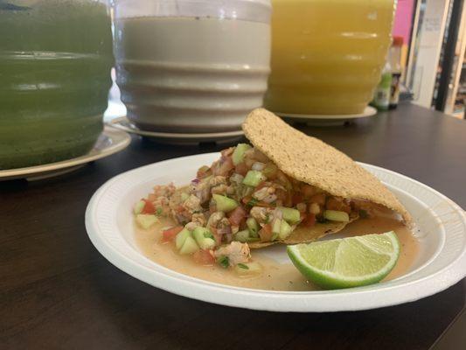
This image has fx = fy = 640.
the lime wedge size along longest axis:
2.1 inches.
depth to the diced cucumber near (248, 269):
13.9 inches.
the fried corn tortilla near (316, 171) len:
5.0 inches.
